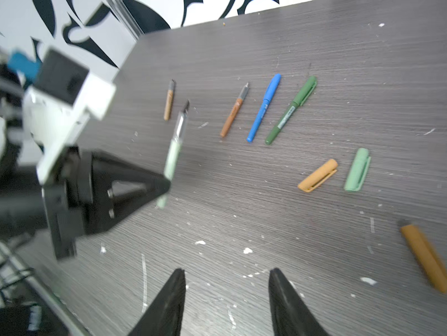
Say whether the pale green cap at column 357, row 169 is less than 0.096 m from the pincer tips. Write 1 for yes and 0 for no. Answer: 0
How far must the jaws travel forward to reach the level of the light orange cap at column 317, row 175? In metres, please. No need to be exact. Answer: 0.16 m
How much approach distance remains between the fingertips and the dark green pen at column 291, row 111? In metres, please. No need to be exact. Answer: 0.26 m
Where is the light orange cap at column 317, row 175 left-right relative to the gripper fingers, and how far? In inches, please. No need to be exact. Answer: Right: 5 in
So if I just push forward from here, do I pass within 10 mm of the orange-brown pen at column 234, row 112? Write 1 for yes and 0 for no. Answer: 0
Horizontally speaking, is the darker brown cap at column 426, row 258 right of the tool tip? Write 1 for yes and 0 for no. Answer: 1
